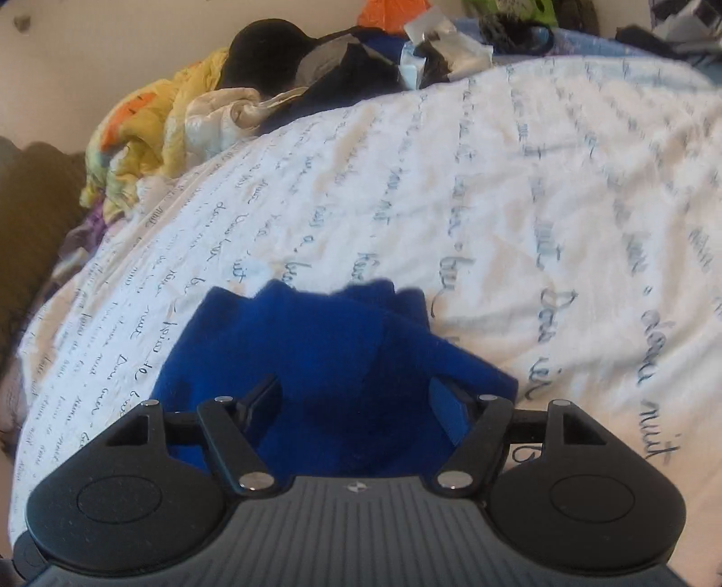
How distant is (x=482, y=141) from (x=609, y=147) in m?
0.129

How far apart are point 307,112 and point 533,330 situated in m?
0.574

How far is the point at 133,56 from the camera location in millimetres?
1223

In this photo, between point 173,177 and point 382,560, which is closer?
point 382,560

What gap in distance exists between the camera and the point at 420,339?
15.9 centimetres

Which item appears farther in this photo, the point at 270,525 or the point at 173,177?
the point at 173,177

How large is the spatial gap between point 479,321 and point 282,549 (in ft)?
0.526

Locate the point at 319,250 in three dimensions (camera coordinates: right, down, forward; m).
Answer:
(-0.031, -0.043, 0.273)

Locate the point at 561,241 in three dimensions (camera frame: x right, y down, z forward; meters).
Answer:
(0.131, -0.040, 0.185)

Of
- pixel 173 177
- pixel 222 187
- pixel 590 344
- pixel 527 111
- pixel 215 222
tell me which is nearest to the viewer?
pixel 590 344

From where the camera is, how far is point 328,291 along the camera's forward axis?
9.39 inches

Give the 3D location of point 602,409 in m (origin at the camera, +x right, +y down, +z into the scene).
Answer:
(0.115, 0.050, 0.121)

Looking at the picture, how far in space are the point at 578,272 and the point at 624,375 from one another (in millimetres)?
69

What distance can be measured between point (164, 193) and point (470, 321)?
25.45 inches

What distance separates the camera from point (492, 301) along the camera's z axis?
7.14 inches

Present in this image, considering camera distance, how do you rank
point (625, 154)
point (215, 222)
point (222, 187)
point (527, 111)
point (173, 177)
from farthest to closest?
1. point (173, 177)
2. point (222, 187)
3. point (215, 222)
4. point (527, 111)
5. point (625, 154)

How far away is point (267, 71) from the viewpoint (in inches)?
26.59

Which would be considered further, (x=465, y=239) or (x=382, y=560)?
(x=465, y=239)

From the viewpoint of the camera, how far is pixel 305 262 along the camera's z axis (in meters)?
0.271

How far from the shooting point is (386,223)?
261 mm

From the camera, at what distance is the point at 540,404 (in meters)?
0.136

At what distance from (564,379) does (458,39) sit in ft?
2.095

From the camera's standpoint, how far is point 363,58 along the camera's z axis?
0.536 m
